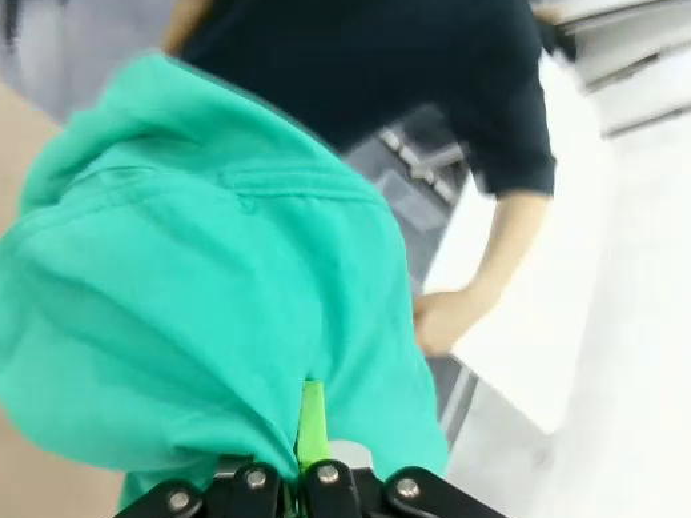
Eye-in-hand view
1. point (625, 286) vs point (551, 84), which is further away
point (625, 286)
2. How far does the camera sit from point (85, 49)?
1.48 m
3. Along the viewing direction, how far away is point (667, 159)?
1.99 m
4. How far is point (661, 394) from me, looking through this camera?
1.37 m
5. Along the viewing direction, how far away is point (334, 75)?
0.64 m
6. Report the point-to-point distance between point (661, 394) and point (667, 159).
1.25 m
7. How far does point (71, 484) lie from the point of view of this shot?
0.55 m
